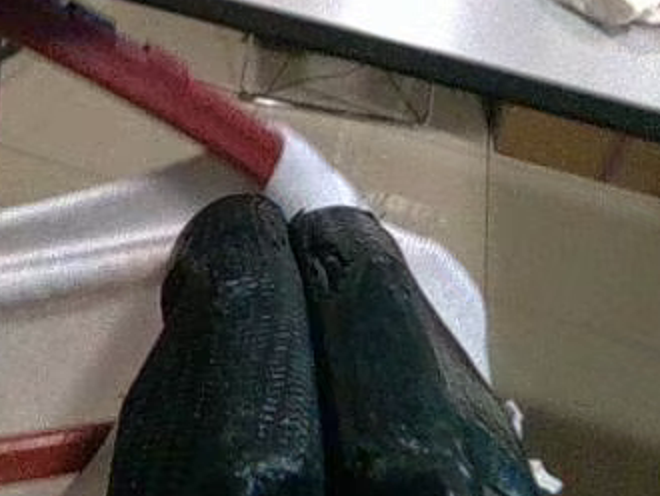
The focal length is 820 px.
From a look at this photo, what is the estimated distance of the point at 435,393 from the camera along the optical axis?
6.6cm

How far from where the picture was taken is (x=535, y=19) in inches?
23.44

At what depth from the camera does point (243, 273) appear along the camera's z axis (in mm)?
73

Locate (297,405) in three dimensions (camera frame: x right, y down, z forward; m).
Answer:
(-0.003, 0.012, 0.062)

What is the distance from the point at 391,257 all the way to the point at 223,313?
2.4 cm

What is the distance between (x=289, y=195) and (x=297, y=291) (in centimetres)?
3.2

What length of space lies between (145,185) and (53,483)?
0.05 meters

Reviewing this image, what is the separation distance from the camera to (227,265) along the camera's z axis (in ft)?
0.24

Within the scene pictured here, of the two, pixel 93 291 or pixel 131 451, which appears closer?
pixel 131 451

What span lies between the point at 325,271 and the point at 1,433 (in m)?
0.06

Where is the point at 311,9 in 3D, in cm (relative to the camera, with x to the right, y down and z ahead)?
(-1.2, -15.4, 51.3)

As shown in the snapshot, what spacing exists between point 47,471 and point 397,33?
1.461 feet

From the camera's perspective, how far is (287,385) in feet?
0.21

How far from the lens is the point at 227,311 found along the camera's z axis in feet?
0.22

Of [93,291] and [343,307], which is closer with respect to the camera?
[343,307]

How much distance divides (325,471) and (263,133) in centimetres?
5.4

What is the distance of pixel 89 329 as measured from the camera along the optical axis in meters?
0.11

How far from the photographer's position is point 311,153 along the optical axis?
10.9cm

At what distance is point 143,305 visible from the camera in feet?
0.36

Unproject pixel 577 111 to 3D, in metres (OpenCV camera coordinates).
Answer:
(0.153, -0.087, 0.524)
